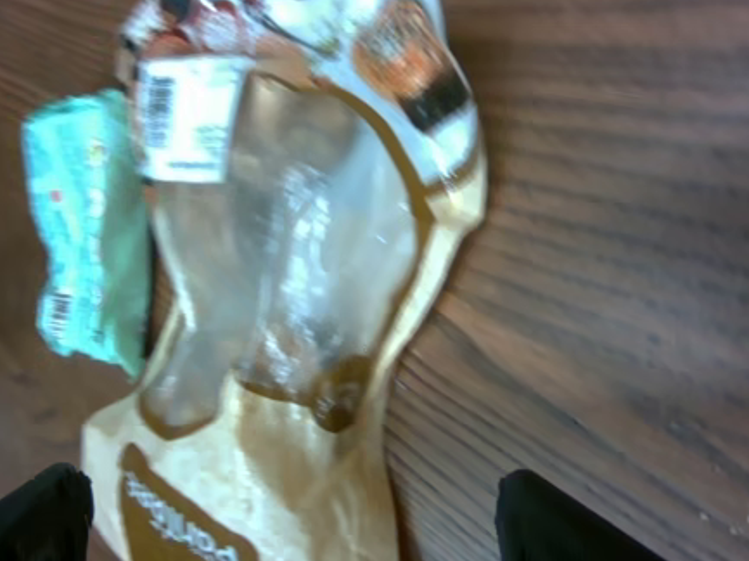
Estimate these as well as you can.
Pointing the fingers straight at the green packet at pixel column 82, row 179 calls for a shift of 94 mm left and 17 mm up.
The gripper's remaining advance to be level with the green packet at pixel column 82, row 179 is 157 mm.
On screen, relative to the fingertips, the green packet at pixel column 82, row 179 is higher.
